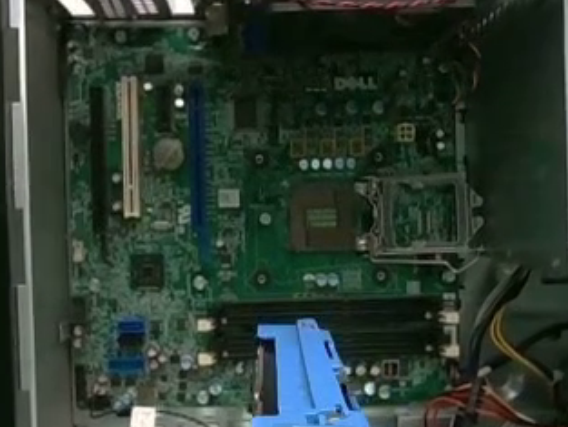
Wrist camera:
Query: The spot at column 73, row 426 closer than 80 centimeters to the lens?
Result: Yes.
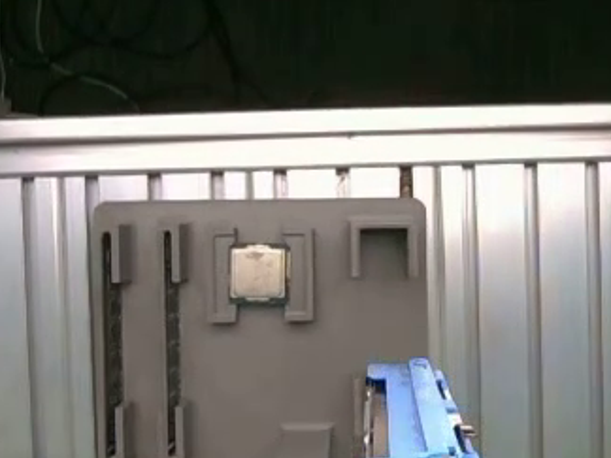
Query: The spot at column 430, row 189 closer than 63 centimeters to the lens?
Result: Yes.
